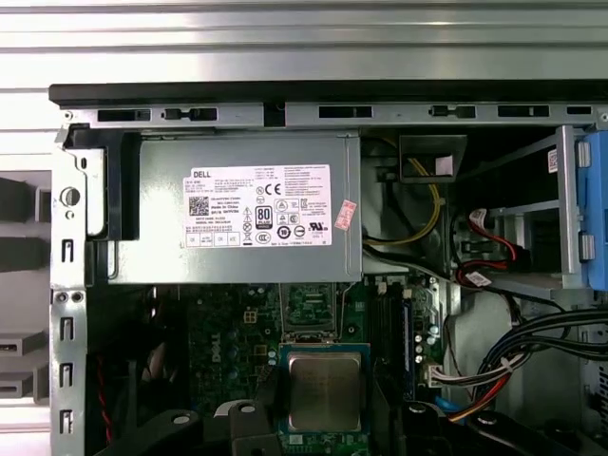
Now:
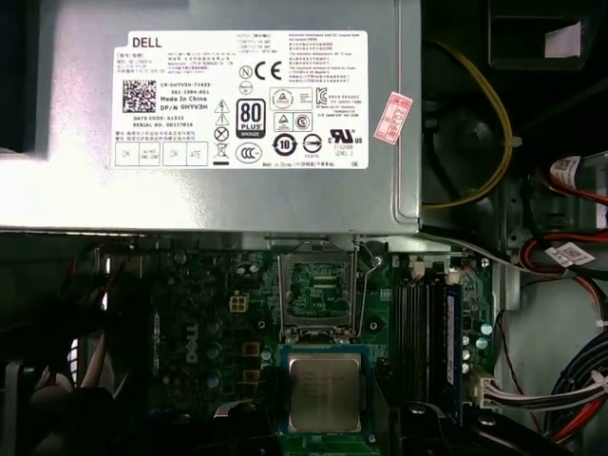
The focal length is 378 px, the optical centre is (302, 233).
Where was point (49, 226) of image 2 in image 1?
[146, 282]
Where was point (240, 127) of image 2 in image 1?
[258, 223]
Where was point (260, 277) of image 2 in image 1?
[266, 296]
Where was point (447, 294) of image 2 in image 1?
[404, 305]
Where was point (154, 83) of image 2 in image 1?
[207, 198]
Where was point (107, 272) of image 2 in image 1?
[154, 297]
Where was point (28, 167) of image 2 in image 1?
[135, 248]
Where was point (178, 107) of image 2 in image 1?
[221, 212]
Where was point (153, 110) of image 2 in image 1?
[207, 214]
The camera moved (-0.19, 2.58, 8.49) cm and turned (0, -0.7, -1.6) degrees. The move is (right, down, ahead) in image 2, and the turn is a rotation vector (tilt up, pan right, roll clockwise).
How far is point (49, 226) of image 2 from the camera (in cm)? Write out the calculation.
Match in image 1: (146, 282)
Lens distortion: small
Without the rotation = (146, 282) rotated by (0, 0.7, 1.6) degrees = (150, 277)
Disparity in x = 150 − 49 = 101 px
Pixels from centre = 150 − 302 = -152 px
Depth = (focal length × move right − pixels from centre × move ahead) / disparity = (378 × (-0.19) − (-152) × 8.49) / 101 = (-71.82 − (-1290.48)) / 101 = 1218.66 / 101 = 12.1 cm
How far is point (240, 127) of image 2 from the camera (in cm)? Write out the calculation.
Match in image 1: (258, 223)
Lens distortion: small
Without the rotation = (258, 223) rotated by (0, 0.7, 1.6) degrees = (263, 222)
Disparity in y = 222 − 127 = 95 px
Pixels from centre = 222 − 233 = -11 px
Depth = (focal length × move down − pixels from centre × move ahead) / disparity = (378 × 2.58 − (-11) × 8.49) / 95 = (975.24 − (-93.39)) / 95 = 1068.63 / 95 = 11.2 cm
